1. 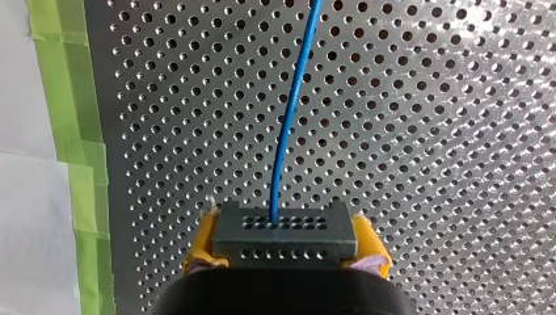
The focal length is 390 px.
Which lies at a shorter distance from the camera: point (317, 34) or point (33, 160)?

Point (317, 34)

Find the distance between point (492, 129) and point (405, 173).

0.085 m

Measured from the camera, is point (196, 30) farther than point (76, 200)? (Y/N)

N

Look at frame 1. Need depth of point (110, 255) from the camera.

0.447 m

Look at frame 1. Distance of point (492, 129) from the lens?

0.359 m

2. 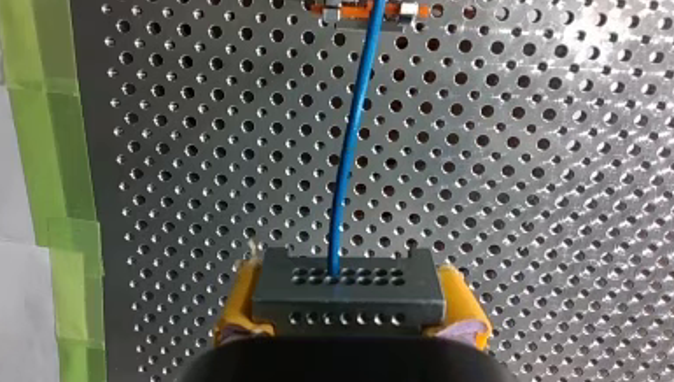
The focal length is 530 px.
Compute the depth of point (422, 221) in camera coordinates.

0.378 m

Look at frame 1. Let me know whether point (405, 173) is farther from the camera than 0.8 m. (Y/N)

N

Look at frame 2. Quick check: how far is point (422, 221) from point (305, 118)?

0.111 m

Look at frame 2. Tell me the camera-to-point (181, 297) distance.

0.412 m

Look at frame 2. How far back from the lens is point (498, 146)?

0.357 m

